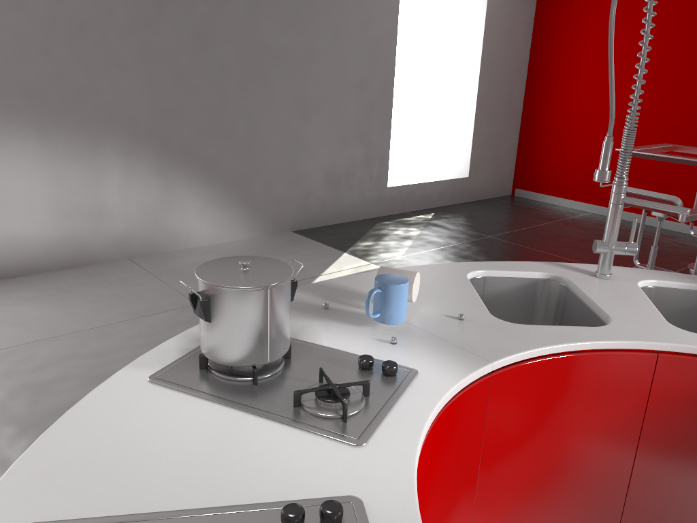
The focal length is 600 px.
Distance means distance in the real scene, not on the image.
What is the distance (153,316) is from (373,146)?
3.07m

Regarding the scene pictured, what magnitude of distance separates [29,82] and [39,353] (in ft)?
6.02

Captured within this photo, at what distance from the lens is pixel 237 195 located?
16.6ft

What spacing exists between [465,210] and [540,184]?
1243 mm

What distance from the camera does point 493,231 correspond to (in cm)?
586

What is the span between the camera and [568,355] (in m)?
1.41

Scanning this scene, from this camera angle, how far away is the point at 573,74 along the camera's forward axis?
6.76 m

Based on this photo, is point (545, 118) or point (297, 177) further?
point (545, 118)

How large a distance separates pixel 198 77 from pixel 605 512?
13.3ft

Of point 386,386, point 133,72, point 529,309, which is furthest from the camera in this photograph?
point 133,72

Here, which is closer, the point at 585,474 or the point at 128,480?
the point at 128,480

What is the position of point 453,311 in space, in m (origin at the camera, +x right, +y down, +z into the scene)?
(0.27, 0.13, 1.56)

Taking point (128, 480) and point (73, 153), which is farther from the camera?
point (73, 153)

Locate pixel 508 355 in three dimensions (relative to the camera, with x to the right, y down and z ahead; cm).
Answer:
(35, 21, 133)

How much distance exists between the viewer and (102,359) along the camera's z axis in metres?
3.05

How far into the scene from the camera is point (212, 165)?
15.9ft

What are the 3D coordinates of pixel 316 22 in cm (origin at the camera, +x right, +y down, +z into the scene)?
(-27, -203, 511)

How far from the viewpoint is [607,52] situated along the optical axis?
6429 millimetres

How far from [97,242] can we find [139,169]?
61 cm

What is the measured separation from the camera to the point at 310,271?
4.49 meters

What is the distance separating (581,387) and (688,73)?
18.4ft

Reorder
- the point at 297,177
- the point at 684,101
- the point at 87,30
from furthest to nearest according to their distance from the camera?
the point at 684,101
the point at 297,177
the point at 87,30

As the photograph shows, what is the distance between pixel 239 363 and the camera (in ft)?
3.73
